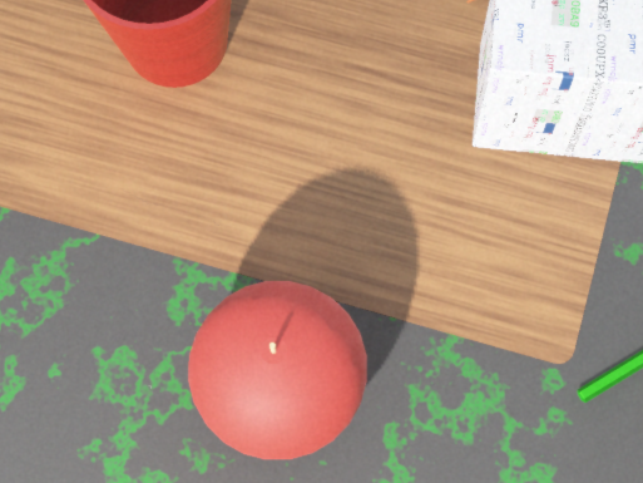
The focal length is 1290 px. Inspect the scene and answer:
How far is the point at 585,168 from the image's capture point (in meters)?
0.68

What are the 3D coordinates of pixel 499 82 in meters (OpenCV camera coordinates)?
(0.083, -0.075, 0.603)

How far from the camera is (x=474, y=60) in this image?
0.70m

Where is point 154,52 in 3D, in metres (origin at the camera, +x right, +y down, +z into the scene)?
(-0.082, -0.093, 0.638)

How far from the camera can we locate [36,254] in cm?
66.8

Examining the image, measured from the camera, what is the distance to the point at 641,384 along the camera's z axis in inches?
25.21

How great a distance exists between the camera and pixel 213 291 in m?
0.66

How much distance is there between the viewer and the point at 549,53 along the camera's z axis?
0.59m

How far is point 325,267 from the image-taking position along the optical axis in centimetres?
66.2

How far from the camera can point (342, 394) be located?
58.0 centimetres

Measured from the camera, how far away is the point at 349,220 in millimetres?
669

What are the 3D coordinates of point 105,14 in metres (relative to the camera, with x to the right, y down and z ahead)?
(-0.101, -0.106, 0.608)
